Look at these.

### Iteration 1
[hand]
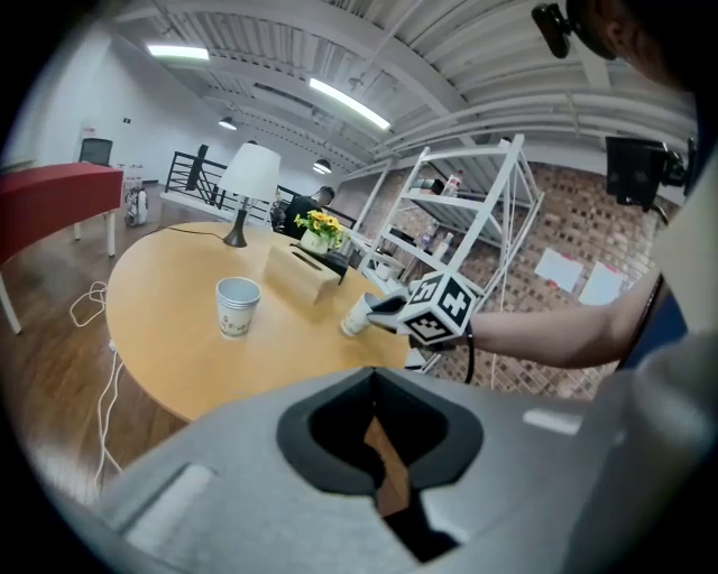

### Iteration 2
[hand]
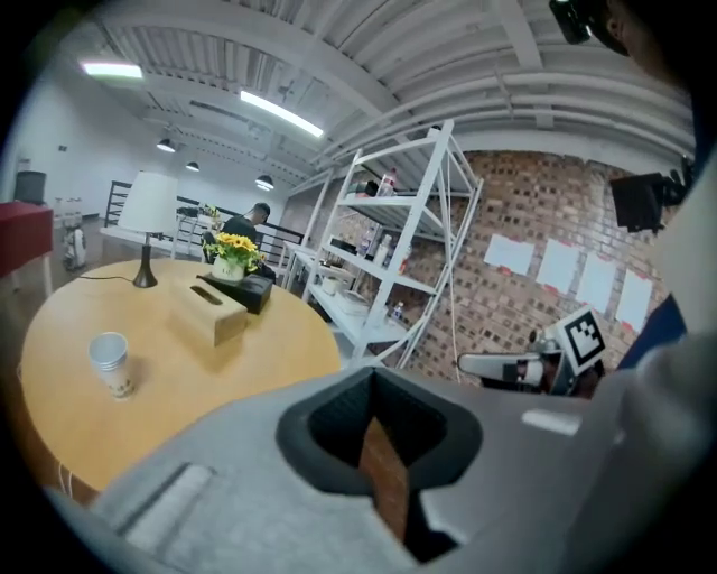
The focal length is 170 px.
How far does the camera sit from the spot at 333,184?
It's 117.0 inches away.

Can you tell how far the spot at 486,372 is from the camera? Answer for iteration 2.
6.4 inches from the camera.

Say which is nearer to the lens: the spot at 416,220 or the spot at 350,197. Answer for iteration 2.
The spot at 416,220 is closest.

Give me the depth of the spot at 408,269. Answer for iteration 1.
It's 74.8 inches away.

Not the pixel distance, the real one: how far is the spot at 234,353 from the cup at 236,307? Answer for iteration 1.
I'd say 3.3 inches.

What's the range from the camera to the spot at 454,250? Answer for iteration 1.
58.0 inches or so.

